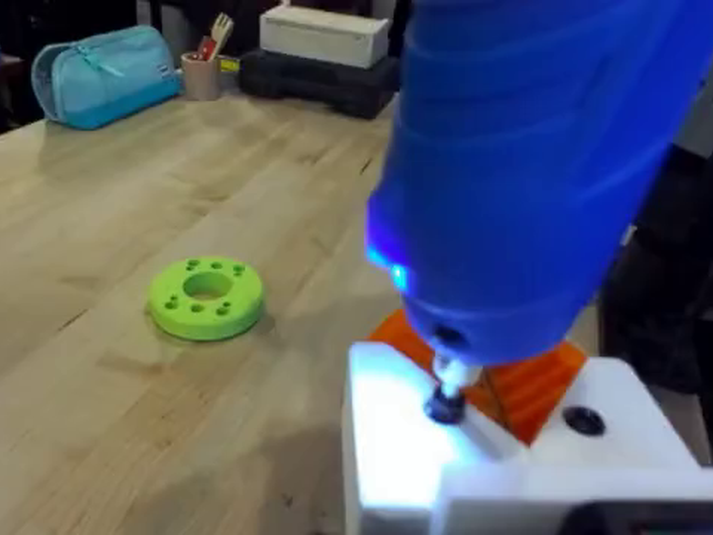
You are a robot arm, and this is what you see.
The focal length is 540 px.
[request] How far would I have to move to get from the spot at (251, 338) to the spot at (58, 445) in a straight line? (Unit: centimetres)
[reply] around 14.8 centimetres
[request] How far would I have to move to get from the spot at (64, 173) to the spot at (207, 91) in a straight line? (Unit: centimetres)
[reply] around 31.0 centimetres
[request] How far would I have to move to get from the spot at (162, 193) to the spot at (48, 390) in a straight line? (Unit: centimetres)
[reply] around 28.8 centimetres
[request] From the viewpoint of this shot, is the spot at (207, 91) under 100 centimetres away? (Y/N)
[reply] Y
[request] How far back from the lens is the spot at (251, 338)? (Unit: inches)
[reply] around 16.2 inches
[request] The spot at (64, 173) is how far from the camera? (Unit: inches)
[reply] around 23.4 inches
